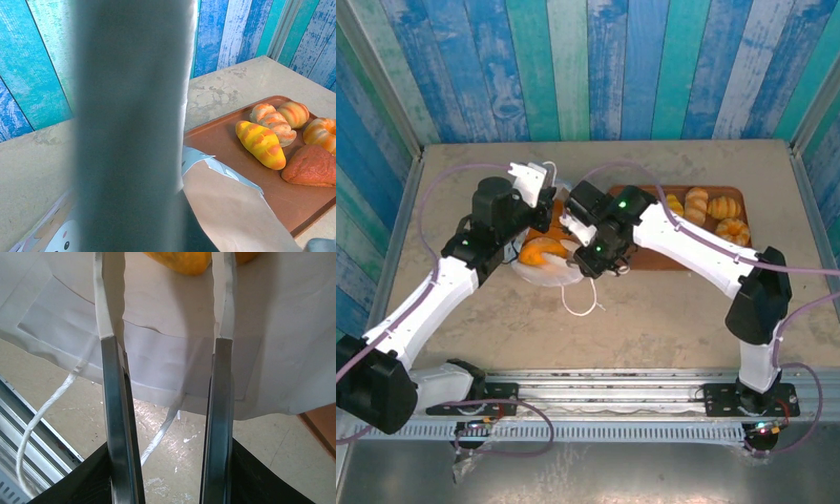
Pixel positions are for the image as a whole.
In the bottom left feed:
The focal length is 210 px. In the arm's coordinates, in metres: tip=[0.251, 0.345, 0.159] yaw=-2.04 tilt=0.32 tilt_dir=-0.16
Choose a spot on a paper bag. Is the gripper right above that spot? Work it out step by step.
Paper bag: pixel (157, 362)
Where the gripper would land: (184, 384)
Offset right in the image ≈ -0.029 m
Offset up in the image ≈ 0.024 m
Image right, in the arm's axes = (cos(yaw), sin(yaw)) = (cos(-2.04), sin(-2.04)) = (-0.452, -0.892)
Image up, in the arm's axes = (-sin(yaw), cos(yaw)) = (0.892, -0.452)
Move = offset right · image right + offset up · image up = -0.029 · (-0.452, -0.892) + 0.024 · (0.892, -0.452) = (0.035, 0.015) m
Target = tip + move = (0.251, 0.345) + (0.035, 0.015) = (0.286, 0.360) m
Length of the move = √(0.035² + 0.015²) = 0.038 m
Lined up (within 0.02 m)? 0.038 ≥ 0.02, so no
